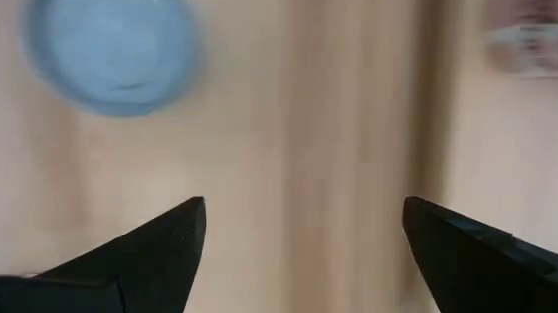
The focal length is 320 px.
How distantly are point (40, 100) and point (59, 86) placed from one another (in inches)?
1.36

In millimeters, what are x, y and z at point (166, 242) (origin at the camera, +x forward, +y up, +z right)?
(76, -20, -27)

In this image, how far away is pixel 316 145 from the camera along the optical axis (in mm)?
196

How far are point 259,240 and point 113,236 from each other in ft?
0.270

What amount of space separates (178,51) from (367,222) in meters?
0.157

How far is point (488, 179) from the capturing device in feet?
0.584

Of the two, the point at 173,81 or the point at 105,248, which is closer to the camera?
the point at 105,248

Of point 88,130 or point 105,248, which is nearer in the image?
point 105,248

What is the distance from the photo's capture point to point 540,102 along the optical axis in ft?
0.569

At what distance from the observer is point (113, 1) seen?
132 mm

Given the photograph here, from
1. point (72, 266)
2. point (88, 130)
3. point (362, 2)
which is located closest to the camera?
point (72, 266)

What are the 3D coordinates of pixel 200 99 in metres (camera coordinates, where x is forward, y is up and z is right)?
(0.173, 0.030, -0.042)

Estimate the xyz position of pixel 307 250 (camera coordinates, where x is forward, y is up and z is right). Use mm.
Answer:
(210, -61, 19)

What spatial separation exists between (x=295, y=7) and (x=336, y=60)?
0.122 feet

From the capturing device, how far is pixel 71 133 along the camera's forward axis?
16.1cm

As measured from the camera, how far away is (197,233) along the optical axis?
0.096 m

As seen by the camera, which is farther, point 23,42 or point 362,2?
point 362,2

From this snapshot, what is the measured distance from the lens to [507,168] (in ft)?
0.589

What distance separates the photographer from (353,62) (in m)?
0.190

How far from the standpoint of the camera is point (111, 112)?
0.465 ft

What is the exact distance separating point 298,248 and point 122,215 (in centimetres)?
10.7

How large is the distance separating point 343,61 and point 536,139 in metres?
0.117

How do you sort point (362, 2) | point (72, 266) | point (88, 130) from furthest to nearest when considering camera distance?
1. point (362, 2)
2. point (88, 130)
3. point (72, 266)
